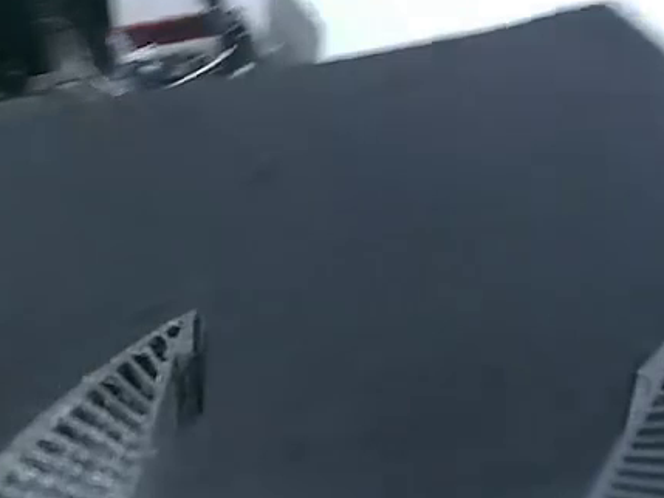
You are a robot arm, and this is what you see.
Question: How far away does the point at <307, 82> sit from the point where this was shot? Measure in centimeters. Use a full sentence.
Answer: Looking through the camera, the point at <307, 82> is about 41.4 centimetres away.

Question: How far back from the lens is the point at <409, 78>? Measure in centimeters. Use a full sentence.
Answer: The estimated depth of the point at <409, 78> from the camera is 41.8 centimetres.

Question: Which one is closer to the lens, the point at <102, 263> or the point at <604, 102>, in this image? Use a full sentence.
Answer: Of the point at <102, 263> and the point at <604, 102>, the camera is closer to the point at <102, 263>.

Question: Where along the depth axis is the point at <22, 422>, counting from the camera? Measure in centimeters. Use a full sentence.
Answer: The camera sees the point at <22, 422> at a depth of 27.5 centimetres.

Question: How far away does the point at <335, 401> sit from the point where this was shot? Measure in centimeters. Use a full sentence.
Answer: From the viewpoint of this photo, the point at <335, 401> is 28.7 centimetres away.

